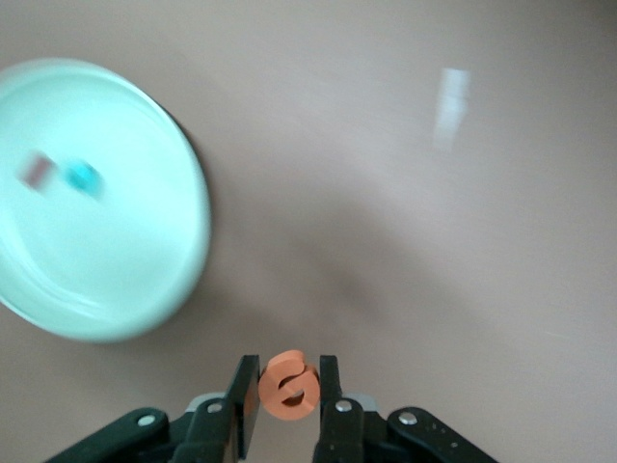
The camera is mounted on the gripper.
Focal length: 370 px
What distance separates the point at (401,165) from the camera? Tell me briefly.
The point at (401,165) sits 0.267 m from the camera.
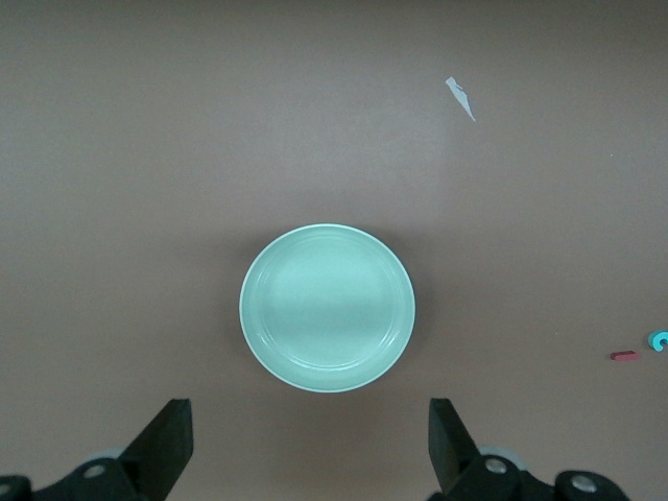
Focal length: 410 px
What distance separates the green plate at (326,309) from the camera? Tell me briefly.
The green plate at (326,309) sits 0.478 m from the camera.
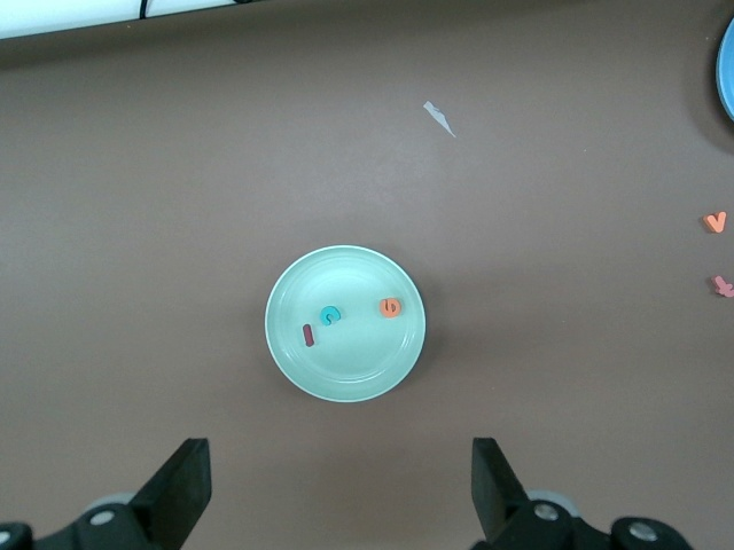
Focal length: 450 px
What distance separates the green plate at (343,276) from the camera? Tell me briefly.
The green plate at (343,276) sits 0.562 m from the camera.
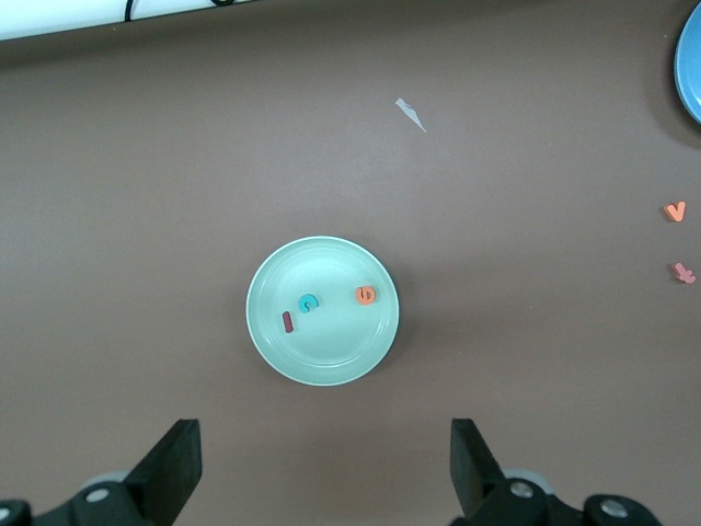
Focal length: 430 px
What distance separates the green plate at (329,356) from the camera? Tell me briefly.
The green plate at (329,356) sits 0.576 m from the camera.
